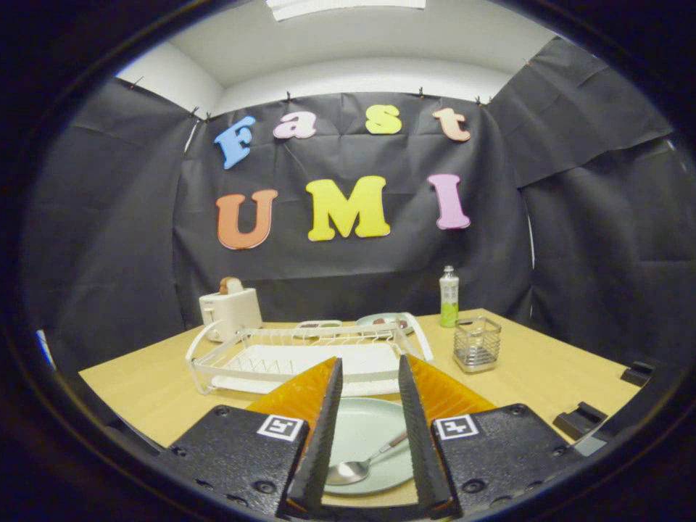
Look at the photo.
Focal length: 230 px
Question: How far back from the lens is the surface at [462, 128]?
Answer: Roughly 93.6 centimeters.

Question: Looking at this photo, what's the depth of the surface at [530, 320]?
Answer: Roughly 82.9 centimeters.

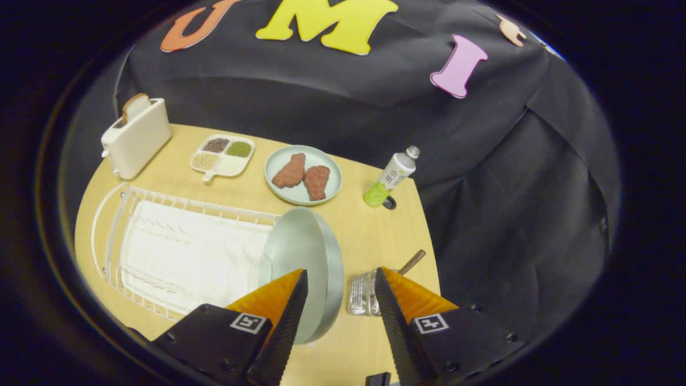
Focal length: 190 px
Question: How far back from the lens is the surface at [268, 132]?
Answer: Roughly 60.9 centimeters.

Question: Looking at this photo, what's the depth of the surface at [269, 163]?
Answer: Roughly 47.6 centimeters.

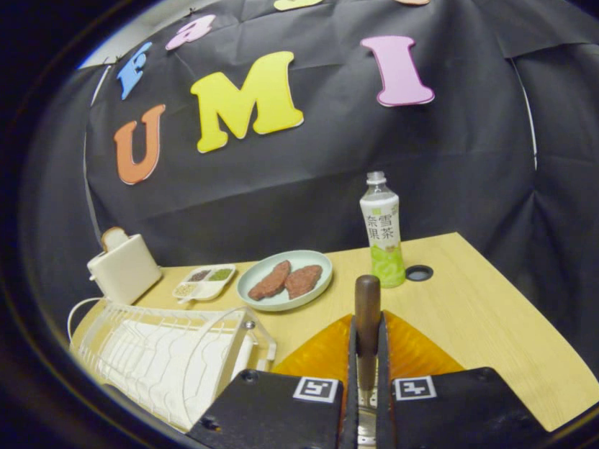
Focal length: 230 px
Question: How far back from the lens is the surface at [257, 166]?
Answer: Roughly 62.1 centimeters.

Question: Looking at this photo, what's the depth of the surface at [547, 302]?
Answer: Roughly 34.9 centimeters.

